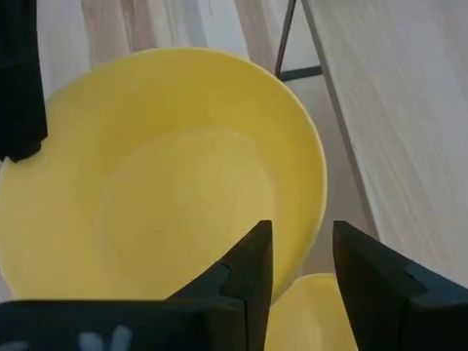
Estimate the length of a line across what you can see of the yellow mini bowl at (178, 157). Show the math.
Physical size ≈ 12.4 cm
Edges: (0, 173), (325, 173)
Apparent size = 325 − 0 = 325 px
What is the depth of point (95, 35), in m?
0.355
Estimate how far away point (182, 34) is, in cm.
36.6
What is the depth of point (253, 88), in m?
0.140
